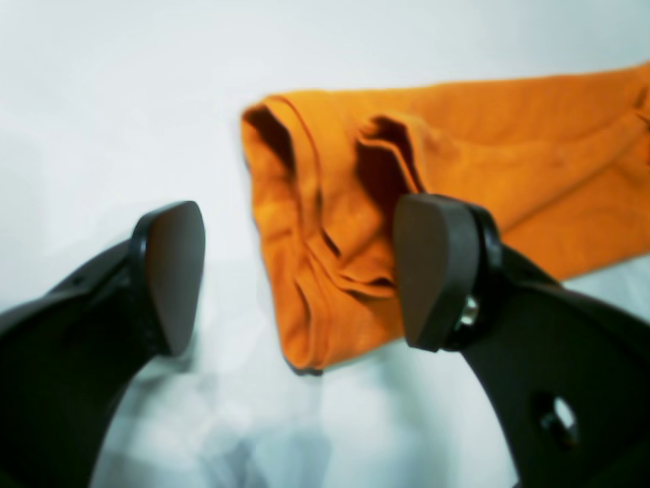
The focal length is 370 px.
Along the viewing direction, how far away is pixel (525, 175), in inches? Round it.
9 inches
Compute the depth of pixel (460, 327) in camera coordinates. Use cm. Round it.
8 centimeters
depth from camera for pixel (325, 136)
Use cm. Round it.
14 centimeters
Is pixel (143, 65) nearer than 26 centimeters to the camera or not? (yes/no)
yes
